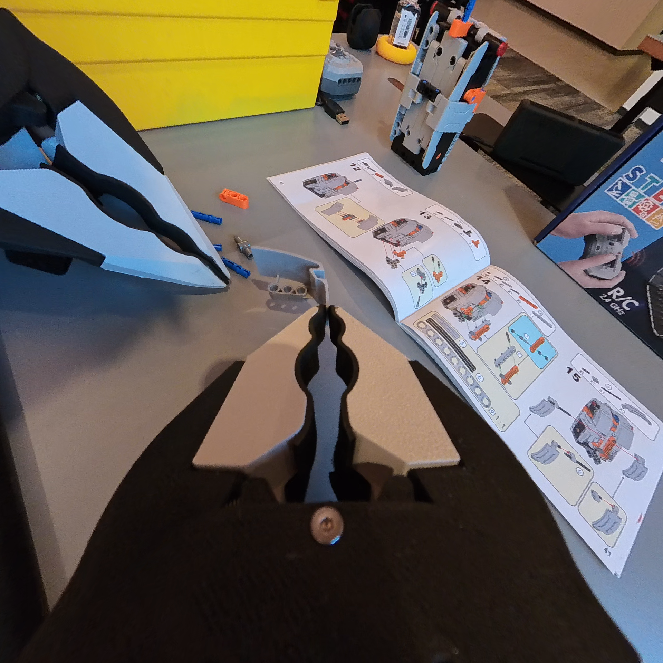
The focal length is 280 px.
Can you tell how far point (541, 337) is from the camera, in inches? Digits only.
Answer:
8.7
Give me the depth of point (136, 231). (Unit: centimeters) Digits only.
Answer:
13.9
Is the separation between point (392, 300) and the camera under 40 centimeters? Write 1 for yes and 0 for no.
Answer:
1
